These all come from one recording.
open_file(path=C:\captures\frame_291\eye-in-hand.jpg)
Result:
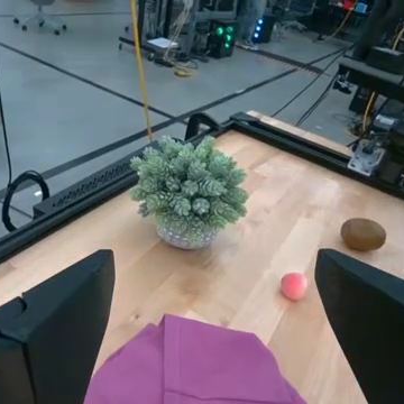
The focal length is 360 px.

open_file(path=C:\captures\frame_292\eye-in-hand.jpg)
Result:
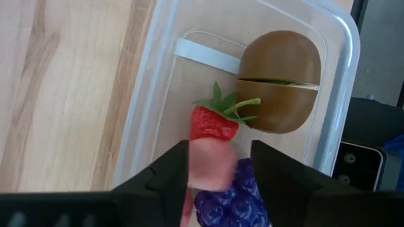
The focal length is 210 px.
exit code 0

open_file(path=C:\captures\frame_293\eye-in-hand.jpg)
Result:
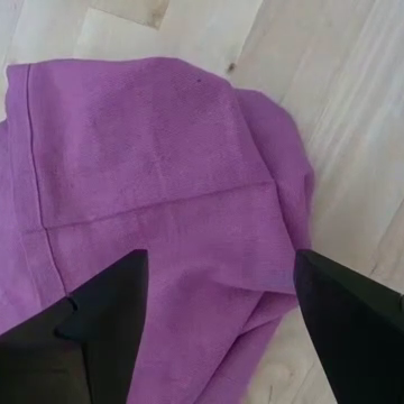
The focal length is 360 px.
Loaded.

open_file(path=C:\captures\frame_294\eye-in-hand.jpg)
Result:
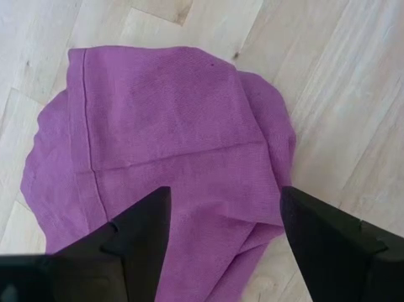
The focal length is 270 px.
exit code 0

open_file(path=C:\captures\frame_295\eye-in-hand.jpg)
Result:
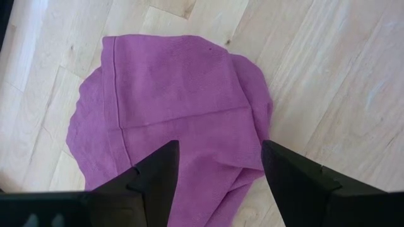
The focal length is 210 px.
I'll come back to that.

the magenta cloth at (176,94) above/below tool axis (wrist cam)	1.5 cm up.
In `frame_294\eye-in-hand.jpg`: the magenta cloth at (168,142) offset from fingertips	3.1 cm left, 0.5 cm up, 6.1 cm forward.
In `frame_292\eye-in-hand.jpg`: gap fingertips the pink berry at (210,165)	1.4 cm.
